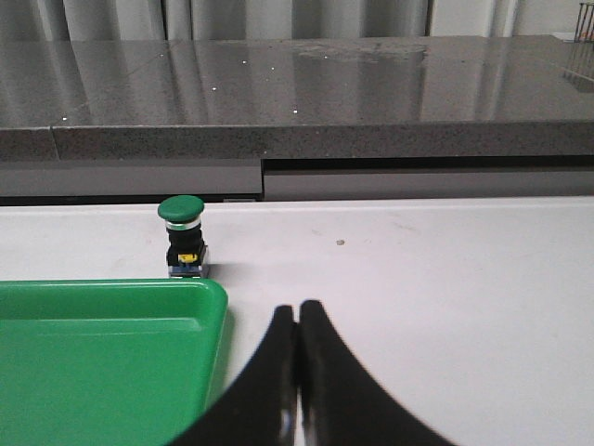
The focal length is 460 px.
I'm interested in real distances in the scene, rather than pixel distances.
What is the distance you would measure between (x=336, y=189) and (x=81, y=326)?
316 millimetres

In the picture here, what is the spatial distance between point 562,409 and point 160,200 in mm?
453

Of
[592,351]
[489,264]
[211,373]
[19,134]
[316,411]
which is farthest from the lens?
[19,134]

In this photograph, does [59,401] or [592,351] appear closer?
[59,401]

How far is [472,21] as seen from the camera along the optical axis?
41.85 inches

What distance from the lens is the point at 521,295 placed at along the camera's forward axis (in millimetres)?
401

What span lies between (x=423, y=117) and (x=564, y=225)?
0.193m

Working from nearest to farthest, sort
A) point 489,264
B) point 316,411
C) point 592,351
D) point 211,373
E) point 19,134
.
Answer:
point 316,411, point 211,373, point 592,351, point 489,264, point 19,134

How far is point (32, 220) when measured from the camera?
0.524 m

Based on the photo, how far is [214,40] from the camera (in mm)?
1033

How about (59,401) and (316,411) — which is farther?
(59,401)

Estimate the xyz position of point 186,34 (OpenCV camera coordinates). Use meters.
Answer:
(-0.247, -0.406, 1.053)

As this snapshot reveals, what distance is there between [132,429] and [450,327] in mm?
243

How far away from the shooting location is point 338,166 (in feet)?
1.820

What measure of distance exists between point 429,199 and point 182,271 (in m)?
0.321

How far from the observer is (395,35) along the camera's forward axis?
1084mm

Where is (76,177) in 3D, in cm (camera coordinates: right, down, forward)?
(-25.7, -4.0, 54.3)

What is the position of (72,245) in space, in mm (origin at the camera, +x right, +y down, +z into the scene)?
(-229, 35, 476)

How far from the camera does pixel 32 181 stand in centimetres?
54.6

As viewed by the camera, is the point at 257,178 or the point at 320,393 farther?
the point at 257,178

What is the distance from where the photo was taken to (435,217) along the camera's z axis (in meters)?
0.520

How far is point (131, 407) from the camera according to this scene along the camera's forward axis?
30.1cm

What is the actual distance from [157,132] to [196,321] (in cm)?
23.2
